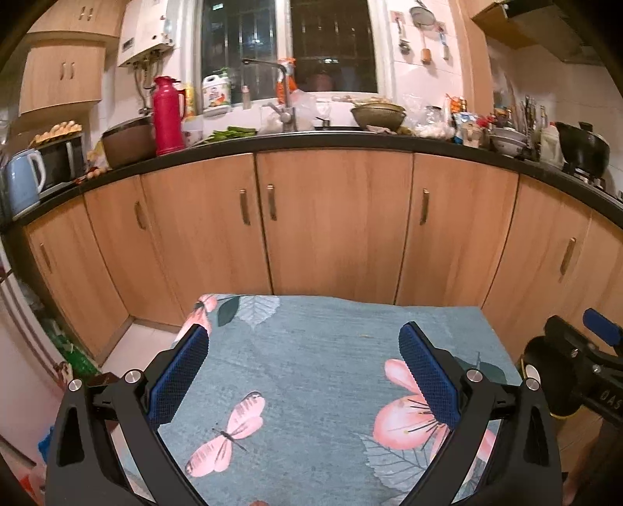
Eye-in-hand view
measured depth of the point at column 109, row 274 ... 87.6 centimeters
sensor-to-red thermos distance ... 71.7 centimeters
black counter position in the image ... column 312, row 142
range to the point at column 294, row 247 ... 72.0 centimeters
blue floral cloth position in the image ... column 312, row 362
